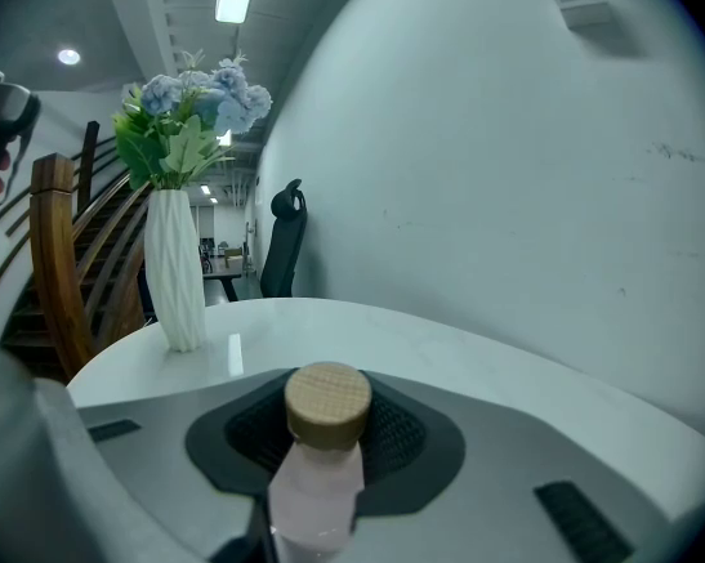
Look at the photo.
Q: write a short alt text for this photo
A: A gripper holds a wooden-capped bottle in front of a white table with a vase of blue flowers, with a staircase behind.
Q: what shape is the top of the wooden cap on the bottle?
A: The top of the wooden cap is round.
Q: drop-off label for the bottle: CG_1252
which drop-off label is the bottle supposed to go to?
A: The bottle should go to CG_1252.
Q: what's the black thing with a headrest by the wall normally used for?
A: sitting on
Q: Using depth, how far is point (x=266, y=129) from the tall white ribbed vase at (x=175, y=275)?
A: My estimate is 341.0 cm.
